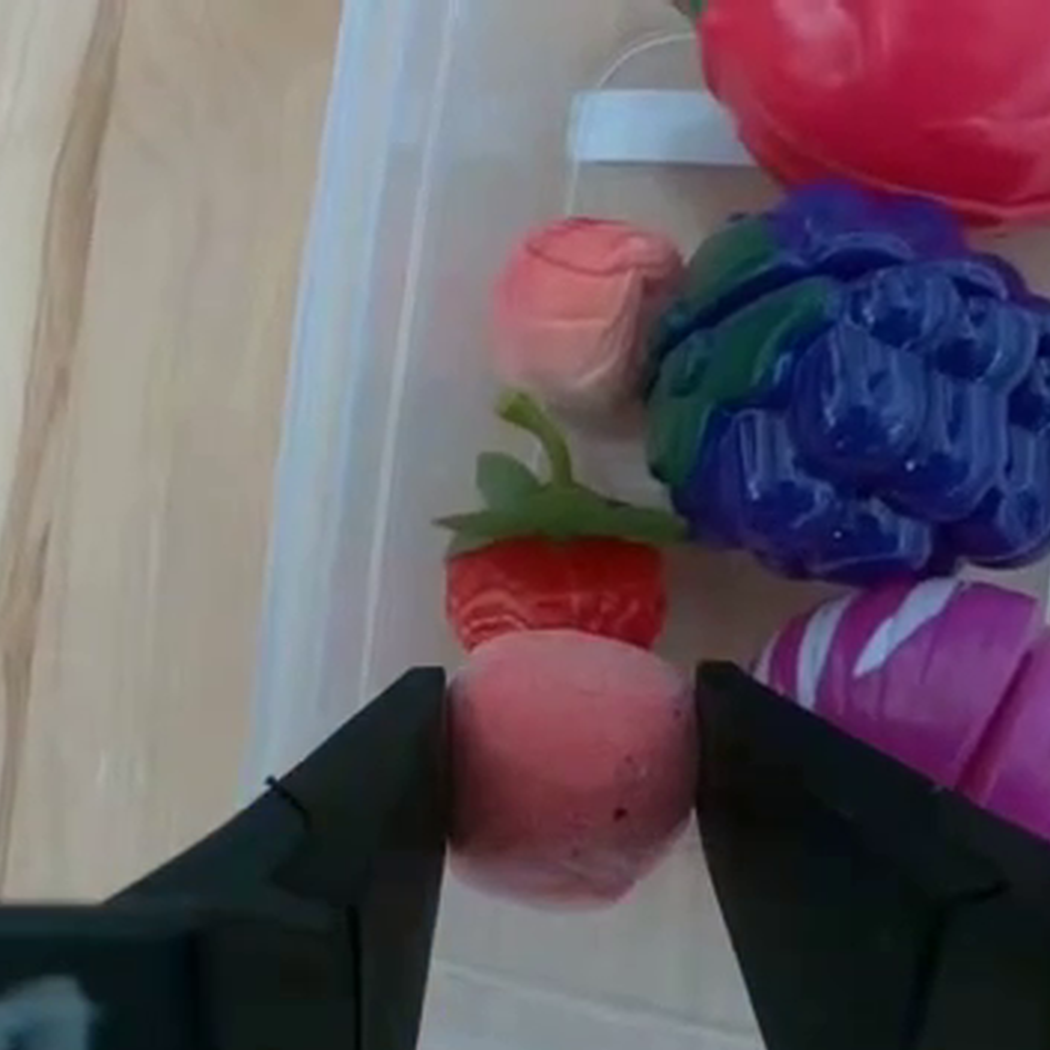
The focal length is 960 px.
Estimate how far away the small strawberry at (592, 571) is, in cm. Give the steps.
Real span ≈ 2.8 cm
Edges: (477, 511), (664, 609)
Span in the image = √((664 - 477)² + (609 - 511)²) = 211 px
Distance from the camera = focal length · real span / span in the image = 960 · 2.8 / 211 = 12.7 cm
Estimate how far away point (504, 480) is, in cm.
13.0
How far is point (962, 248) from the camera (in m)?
0.11
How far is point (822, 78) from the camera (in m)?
0.11
